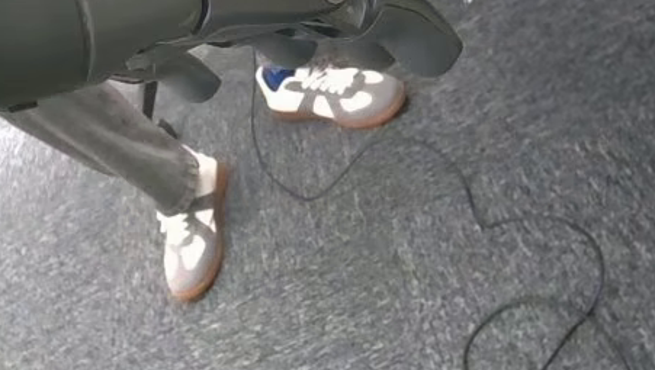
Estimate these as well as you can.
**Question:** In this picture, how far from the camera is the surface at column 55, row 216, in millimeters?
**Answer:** 1290 millimeters.

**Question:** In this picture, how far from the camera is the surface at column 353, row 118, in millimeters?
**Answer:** 974 millimeters.

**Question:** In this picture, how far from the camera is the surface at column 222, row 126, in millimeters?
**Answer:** 1148 millimeters.

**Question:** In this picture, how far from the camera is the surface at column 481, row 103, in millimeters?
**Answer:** 906 millimeters.

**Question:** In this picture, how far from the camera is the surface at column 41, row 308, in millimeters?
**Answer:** 1138 millimeters.

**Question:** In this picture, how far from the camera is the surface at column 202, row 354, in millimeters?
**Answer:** 875 millimeters.

